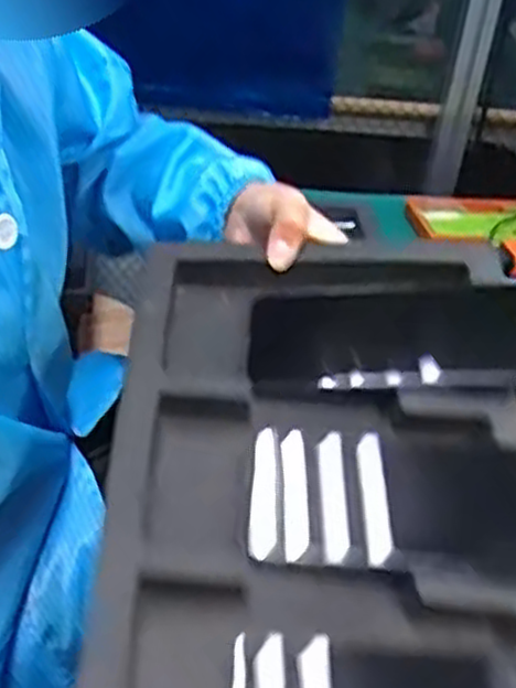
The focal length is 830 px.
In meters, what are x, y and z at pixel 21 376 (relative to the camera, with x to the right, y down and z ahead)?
(-0.166, 0.025, 0.590)

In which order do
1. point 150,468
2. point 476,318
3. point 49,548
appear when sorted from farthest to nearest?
point 49,548
point 476,318
point 150,468

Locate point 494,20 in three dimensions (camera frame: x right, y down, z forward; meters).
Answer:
(0.303, -0.404, 1.175)

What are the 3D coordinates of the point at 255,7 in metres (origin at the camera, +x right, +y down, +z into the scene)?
(-0.005, -0.458, 1.279)

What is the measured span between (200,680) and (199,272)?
0.278 meters

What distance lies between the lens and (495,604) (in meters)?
0.382

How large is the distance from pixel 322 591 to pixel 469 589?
0.070m

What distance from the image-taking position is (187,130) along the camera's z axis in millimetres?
685

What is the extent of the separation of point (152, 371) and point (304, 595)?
15.4cm

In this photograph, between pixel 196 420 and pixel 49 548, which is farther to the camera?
pixel 49 548

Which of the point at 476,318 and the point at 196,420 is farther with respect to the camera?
the point at 476,318

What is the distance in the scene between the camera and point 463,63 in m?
1.194

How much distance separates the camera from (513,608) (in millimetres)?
381

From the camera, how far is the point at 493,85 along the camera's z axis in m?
1.237

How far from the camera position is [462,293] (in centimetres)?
50.9

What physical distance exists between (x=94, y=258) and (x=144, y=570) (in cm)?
79.1

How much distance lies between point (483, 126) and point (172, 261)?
2.767ft

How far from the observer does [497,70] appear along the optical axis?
1227 mm

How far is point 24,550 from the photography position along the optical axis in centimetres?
61.7

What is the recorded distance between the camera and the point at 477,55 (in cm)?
119.1

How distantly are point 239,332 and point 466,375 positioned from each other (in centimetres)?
13.5

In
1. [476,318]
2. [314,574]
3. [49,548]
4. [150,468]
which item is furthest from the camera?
[49,548]

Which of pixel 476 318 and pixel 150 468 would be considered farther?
pixel 476 318
